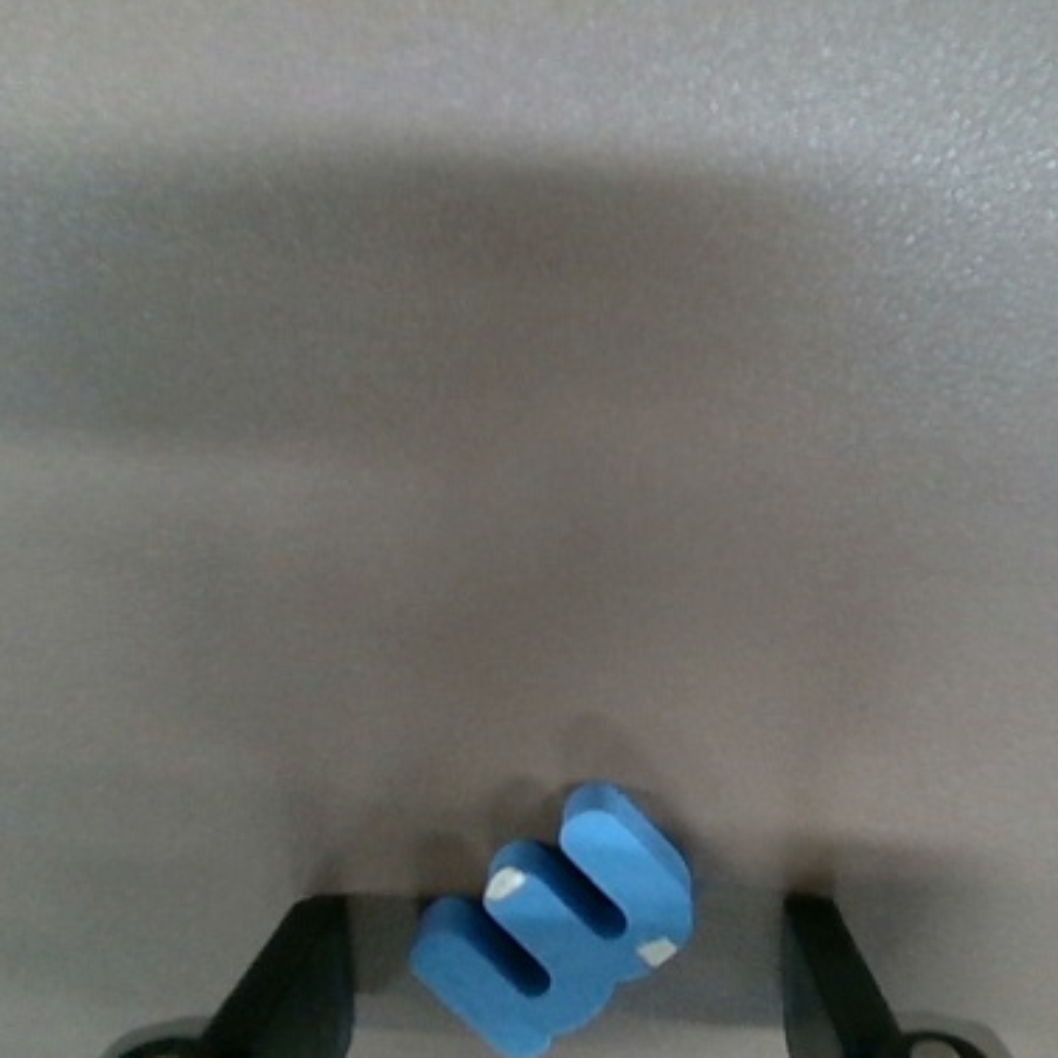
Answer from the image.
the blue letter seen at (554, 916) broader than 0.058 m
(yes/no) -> No.
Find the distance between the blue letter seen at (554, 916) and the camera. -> 14.1 cm.
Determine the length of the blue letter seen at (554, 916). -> 3.8 cm.
